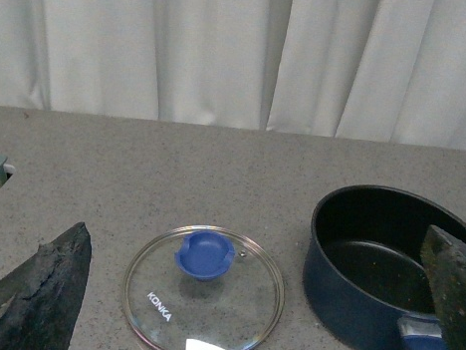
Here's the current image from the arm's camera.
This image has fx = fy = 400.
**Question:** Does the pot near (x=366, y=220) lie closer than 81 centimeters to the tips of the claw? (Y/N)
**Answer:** Y

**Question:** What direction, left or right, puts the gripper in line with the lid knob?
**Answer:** left

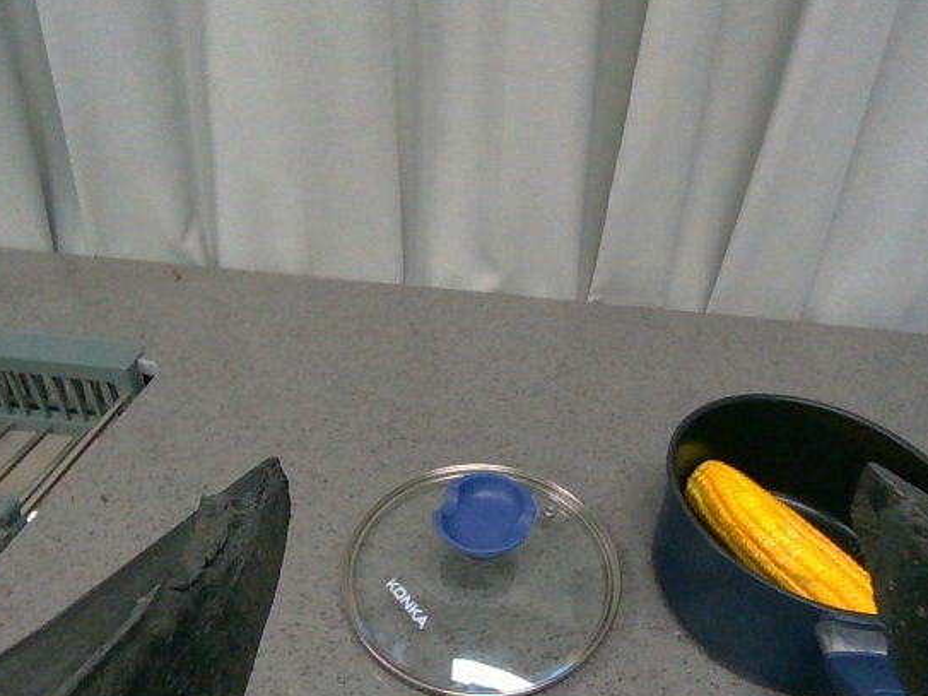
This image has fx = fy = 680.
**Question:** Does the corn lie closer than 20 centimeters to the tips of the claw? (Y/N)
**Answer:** N

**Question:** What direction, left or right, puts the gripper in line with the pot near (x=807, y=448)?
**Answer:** right

